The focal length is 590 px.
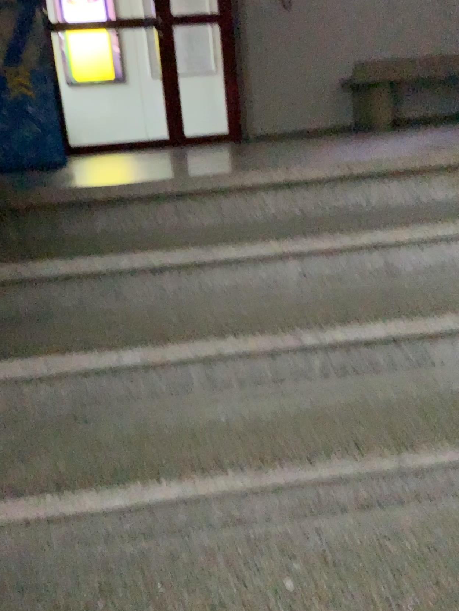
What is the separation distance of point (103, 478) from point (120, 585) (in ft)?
0.66

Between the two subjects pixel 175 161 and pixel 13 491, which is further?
pixel 175 161

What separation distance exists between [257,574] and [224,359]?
0.49 metres

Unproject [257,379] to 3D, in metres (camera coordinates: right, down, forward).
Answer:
(0.07, 0.18, 1.44)

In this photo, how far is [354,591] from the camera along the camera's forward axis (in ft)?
3.46

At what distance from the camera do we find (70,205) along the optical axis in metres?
1.98

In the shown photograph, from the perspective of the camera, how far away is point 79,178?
9.12 feet

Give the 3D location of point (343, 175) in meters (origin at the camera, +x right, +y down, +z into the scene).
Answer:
(0.37, -0.42, 1.91)

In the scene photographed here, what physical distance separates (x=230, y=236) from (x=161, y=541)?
35.9 inches

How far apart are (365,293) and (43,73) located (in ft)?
8.08

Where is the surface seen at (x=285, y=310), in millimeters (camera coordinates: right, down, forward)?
(149, 13, 1573)

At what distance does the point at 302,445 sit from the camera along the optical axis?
1.23 meters

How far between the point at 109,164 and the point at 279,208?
3.73ft

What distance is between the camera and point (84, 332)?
5.12 feet

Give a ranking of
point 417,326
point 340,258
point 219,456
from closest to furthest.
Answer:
point 219,456 < point 417,326 < point 340,258

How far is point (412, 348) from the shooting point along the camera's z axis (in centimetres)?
147

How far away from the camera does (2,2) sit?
3045 mm

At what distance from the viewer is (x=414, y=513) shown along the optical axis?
1.22 m

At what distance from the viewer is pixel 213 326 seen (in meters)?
1.56

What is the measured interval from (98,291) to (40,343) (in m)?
0.25

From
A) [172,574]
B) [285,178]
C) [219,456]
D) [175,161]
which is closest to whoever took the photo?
[172,574]

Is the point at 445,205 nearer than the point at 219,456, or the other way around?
the point at 219,456

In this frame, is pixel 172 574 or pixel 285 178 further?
pixel 285 178
